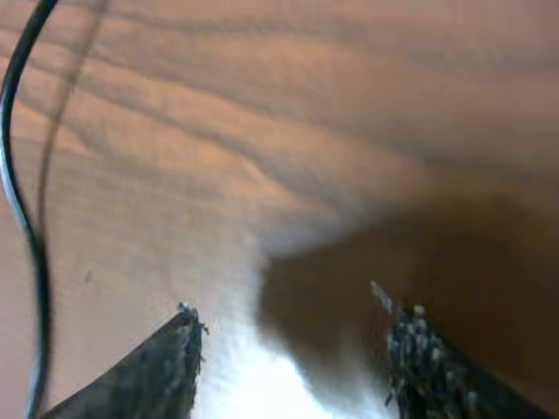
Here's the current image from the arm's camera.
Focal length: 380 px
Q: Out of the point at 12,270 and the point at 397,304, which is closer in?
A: the point at 397,304
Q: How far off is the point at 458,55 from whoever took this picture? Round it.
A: 9 centimetres
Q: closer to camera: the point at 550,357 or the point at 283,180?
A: the point at 550,357
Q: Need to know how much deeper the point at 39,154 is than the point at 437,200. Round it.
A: 6 centimetres
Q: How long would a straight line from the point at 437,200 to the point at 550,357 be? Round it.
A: 4 centimetres
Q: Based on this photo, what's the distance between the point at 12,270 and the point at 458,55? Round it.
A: 18 centimetres
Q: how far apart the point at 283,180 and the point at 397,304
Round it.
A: 5 centimetres
